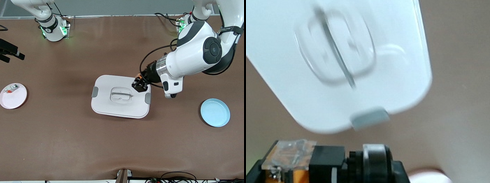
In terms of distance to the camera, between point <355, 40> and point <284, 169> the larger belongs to point <355, 40>.
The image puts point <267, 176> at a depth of 14 cm.
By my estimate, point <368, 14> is 34 cm from the camera.
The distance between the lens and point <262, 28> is 33 cm.
